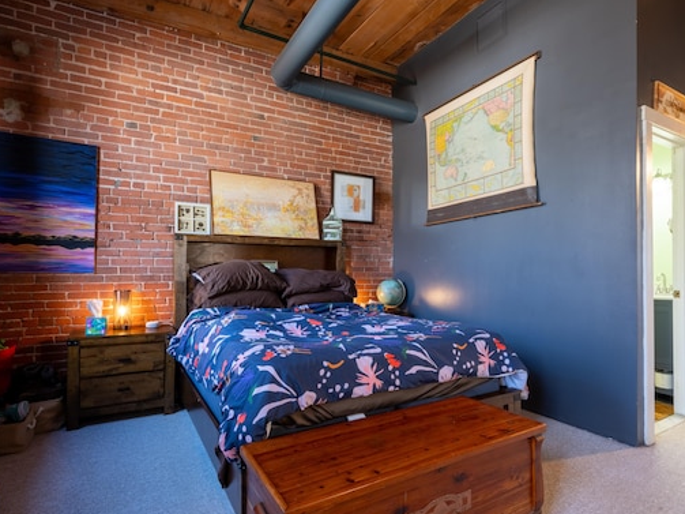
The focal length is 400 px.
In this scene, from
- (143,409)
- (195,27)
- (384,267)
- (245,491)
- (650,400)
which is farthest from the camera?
(384,267)

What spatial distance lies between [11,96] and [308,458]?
351 centimetres

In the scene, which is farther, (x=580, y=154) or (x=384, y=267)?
(x=384, y=267)

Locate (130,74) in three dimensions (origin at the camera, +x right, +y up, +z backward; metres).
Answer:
(-1.79, 1.54, -3.52)

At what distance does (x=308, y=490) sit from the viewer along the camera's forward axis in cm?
113

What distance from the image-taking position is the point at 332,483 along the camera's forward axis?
1168 millimetres

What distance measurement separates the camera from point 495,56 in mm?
3366

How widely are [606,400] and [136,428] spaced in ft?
10.3

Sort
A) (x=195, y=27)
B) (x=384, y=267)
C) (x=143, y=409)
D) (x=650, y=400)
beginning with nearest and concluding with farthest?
(x=650, y=400) → (x=143, y=409) → (x=195, y=27) → (x=384, y=267)

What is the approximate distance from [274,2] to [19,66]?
2.04 meters

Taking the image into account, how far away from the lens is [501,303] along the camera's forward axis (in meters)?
3.24

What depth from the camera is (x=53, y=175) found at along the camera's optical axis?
321cm

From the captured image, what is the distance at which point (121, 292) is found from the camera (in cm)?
327

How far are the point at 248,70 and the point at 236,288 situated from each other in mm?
2225

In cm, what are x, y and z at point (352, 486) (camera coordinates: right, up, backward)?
(3, -67, -115)

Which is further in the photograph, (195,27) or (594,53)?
(195,27)

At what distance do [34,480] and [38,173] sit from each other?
2.20 meters

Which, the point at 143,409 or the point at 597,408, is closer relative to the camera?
the point at 597,408

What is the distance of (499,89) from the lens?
327 cm

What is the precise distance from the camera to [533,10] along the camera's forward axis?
3.06 meters

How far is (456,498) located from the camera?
134cm

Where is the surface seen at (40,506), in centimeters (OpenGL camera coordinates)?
(-137, -114, -185)

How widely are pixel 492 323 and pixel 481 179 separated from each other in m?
1.25
